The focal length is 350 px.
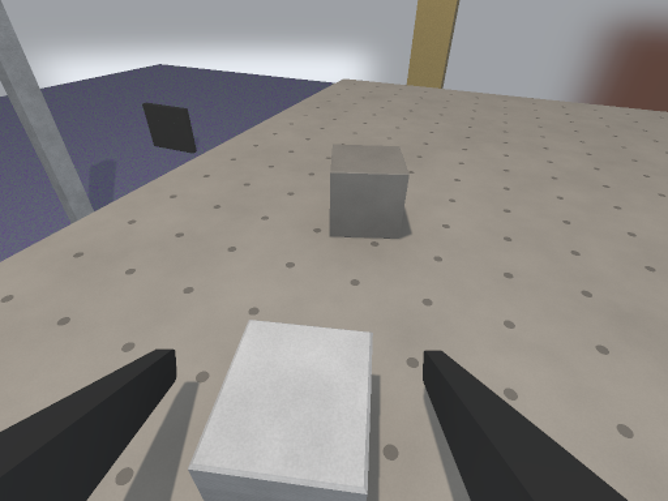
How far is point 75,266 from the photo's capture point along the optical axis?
21.6 cm

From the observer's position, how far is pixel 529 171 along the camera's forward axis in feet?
1.139

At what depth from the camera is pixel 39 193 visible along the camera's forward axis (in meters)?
1.977

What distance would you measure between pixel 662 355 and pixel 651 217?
0.162 meters

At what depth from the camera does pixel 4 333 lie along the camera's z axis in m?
0.174

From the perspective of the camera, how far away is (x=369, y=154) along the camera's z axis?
243mm

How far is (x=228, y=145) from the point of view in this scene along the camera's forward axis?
1.265ft

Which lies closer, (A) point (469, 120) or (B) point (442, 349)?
(B) point (442, 349)

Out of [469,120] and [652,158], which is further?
[469,120]

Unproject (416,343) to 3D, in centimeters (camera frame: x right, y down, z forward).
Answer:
(4.1, 4.6, 17.4)

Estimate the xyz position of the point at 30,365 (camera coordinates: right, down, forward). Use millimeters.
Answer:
(-137, 52, 159)

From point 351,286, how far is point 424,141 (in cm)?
26.8

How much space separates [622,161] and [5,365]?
52.5cm

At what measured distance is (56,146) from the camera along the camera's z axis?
129.8cm

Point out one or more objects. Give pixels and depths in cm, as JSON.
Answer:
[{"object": "block", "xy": [290, 418], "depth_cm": 10.9}]

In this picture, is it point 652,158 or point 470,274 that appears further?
point 652,158

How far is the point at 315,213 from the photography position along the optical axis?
27.3 centimetres

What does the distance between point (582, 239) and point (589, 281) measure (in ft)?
0.166
